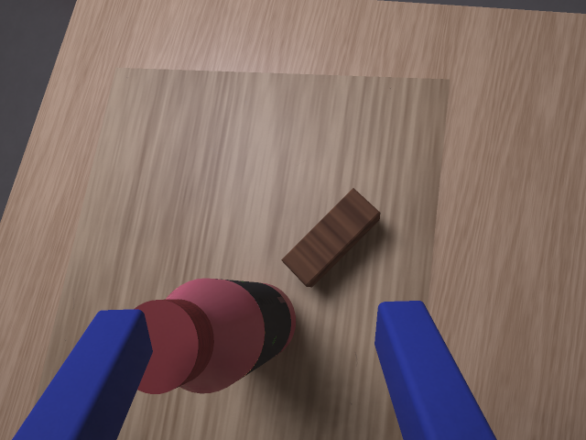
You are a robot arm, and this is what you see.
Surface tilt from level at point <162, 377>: 0°
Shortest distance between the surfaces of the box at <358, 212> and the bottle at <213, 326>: 1.5 centimetres
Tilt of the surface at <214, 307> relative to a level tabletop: 66°
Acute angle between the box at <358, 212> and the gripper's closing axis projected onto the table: 42°
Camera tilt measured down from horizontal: 74°
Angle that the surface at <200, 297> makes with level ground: 67°
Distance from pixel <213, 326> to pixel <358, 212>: 11.2 centimetres
